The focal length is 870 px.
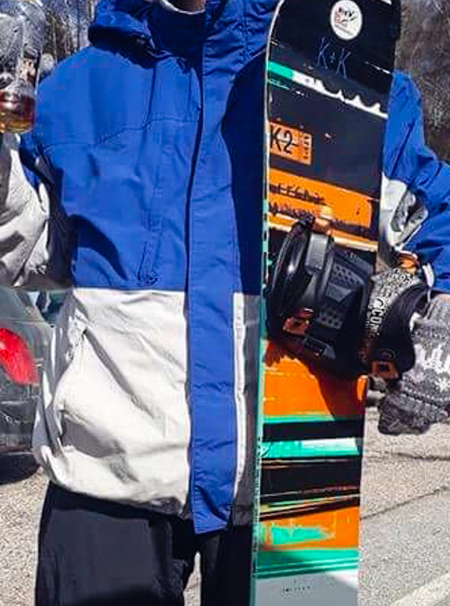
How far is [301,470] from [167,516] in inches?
10.7

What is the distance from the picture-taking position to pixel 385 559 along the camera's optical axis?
449cm

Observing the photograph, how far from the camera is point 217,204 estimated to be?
1.65 m

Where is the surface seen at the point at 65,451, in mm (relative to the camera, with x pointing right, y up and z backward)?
(-301, -279, -1606)

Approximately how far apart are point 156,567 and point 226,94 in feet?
3.00

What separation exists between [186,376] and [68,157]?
1.59ft

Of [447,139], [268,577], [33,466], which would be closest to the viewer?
[268,577]

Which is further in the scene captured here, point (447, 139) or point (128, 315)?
point (447, 139)

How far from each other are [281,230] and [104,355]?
40 centimetres

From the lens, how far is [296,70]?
1.75 metres

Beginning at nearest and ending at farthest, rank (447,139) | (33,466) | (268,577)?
(268,577)
(33,466)
(447,139)

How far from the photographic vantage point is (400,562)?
14.6ft

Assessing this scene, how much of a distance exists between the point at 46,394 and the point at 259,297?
0.45 meters

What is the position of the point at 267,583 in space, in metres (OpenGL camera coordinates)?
(0.08, -0.51, -1.54)

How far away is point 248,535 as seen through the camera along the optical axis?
162 centimetres

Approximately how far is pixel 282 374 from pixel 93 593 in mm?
541

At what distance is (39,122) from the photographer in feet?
5.79

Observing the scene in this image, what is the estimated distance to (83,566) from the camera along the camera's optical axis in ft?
5.14

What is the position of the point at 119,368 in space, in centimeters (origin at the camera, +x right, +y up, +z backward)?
(-20, -12, -160)

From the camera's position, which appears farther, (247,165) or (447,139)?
(447,139)

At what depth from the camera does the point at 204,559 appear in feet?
5.49

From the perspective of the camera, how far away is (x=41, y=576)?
1618mm

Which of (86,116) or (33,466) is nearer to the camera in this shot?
(86,116)
